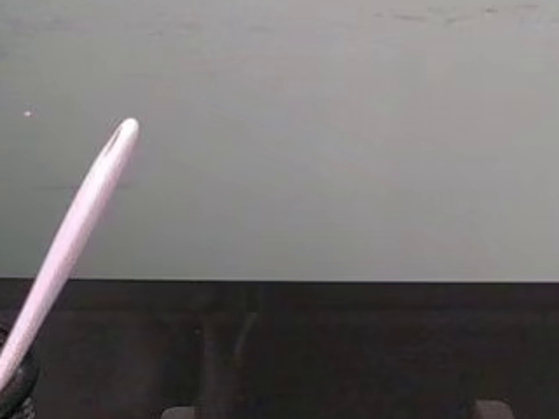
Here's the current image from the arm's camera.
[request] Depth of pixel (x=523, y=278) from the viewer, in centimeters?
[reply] I'd say 83.0 centimeters.
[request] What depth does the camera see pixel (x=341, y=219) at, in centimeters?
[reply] Pixel (x=341, y=219) sits about 81.2 centimeters away.
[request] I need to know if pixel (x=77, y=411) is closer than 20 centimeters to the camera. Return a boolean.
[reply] false
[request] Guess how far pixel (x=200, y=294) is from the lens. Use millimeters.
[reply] Maybe 477 millimeters.
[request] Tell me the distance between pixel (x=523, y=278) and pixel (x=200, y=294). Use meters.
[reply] Roughly 0.497 meters.
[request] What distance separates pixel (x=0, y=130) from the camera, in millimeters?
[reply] Roughly 792 millimeters from the viewpoint.
